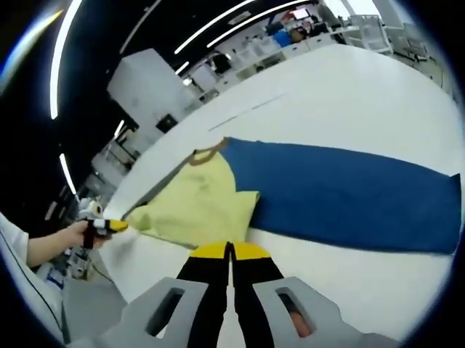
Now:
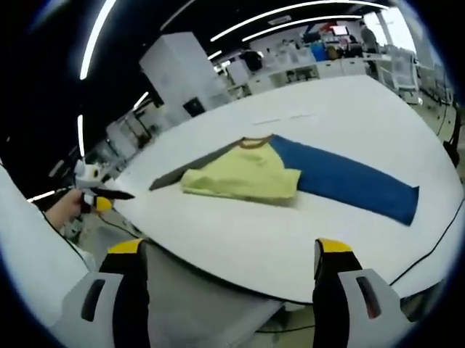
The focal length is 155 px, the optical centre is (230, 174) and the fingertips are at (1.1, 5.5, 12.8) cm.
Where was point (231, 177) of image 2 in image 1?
[168, 214]
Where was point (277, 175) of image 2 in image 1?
[223, 203]
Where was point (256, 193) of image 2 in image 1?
[193, 238]
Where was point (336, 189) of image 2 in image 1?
[317, 216]
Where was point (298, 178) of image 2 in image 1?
[253, 207]
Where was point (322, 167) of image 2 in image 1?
[294, 175]
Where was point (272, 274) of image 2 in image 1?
out of view
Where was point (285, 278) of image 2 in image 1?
out of view
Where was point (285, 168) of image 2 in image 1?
[237, 190]
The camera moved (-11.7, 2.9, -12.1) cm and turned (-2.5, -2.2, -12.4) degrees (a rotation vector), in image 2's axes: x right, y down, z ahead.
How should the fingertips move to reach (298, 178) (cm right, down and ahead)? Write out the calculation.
Same point in image 1: (253, 207)
Lens distortion: too large to triangulate
Depth ≈ 29.5 cm
Right of the camera ≈ 14.0 cm
Down from the camera ≈ 0.9 cm
From the fingertips = (right, down, depth) - fingertips = (14.0, 0.9, 29.5) - (1.1, 5.5, 12.8) = (12.9, -4.6, 16.7) cm
If I closed now, would that point be between the fingertips? no
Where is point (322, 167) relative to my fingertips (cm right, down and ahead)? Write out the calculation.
Same point in image 1: (294, 175)
Lens distortion: too large to triangulate
Depth ≈ 29.5 cm
Right of the camera ≈ 20.2 cm
Down from the camera ≈ -1.6 cm
From the fingertips = (right, down, depth) - fingertips = (20.2, -1.6, 29.5) - (1.1, 5.5, 12.8) = (19.1, -7.1, 16.7) cm
If I closed now, would that point be between the fingertips? no
